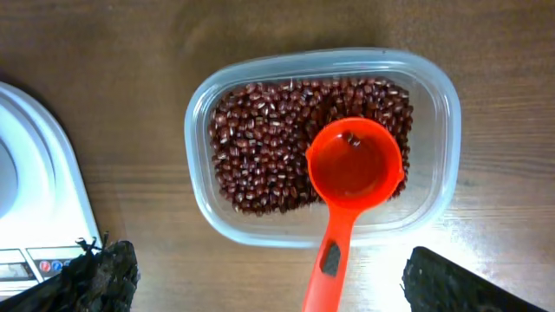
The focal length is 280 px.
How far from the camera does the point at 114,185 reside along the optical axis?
274 mm

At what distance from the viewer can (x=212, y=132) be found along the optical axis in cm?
18.3

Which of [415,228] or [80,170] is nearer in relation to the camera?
[415,228]

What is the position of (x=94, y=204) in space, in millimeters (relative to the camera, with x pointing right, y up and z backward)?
(-183, -50, -282)

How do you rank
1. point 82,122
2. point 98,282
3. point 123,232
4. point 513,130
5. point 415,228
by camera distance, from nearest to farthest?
point 98,282 → point 415,228 → point 513,130 → point 82,122 → point 123,232

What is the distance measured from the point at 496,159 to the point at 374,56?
0.16m

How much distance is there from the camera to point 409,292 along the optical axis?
0.307 ft

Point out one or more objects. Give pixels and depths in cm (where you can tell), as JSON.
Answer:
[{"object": "orange scoop", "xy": [355, 165], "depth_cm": 19.3}, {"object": "clear tub", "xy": [198, 113]}]

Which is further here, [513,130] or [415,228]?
[513,130]

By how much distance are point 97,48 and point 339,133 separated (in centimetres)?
22.0

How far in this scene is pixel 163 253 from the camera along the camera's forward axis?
28.8 cm

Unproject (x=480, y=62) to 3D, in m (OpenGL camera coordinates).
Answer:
(0.156, 0.070, -0.211)

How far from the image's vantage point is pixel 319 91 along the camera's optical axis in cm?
18.8

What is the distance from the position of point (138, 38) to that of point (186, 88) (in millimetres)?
58

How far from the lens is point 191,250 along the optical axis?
0.927ft

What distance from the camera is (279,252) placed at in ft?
0.89

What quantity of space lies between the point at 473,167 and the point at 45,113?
371 mm

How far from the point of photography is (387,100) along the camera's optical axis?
0.19 m
